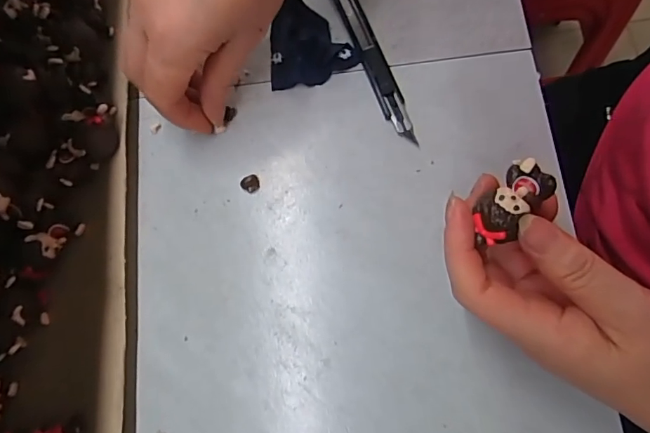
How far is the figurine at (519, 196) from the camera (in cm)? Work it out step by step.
Opposite edges: (543, 171), (475, 245)
Physical size ≈ 4.6 cm
Size in pixels = √((543 - 475)² + (245 - 171)²) = 100 px
Focal length ≈ 460 px
Distance from the camera = focal length · physical size / size in pixels = 460 · 4.6 / 100 = 21.2 cm
